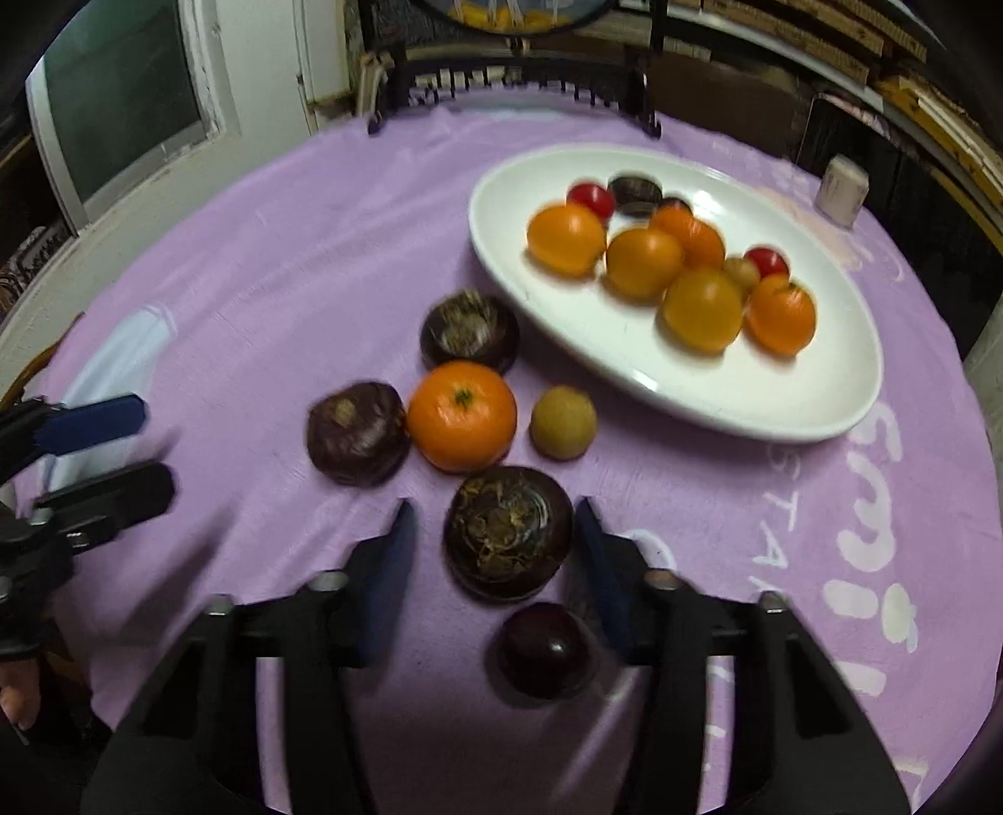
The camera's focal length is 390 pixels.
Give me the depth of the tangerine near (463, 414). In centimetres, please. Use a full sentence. The tangerine near (463, 414) has a depth from the camera of 12.0 cm.
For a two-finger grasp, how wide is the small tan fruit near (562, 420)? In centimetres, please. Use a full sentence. Measured across, the small tan fruit near (562, 420) comes to 2.4 cm.
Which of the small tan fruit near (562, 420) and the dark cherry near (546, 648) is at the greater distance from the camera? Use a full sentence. In this photo, of the small tan fruit near (562, 420) and the dark cherry near (546, 648), the more distant one is the small tan fruit.
